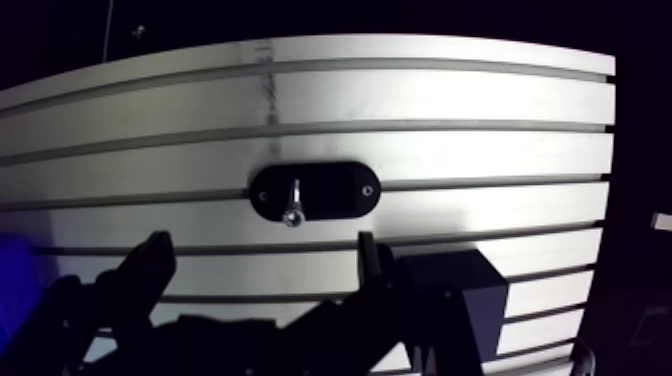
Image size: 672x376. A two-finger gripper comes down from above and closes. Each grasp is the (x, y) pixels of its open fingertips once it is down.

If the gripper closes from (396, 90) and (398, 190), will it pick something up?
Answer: No

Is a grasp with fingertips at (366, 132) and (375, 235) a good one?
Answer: No

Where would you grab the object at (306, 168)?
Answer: [[280, 161], [299, 243]]

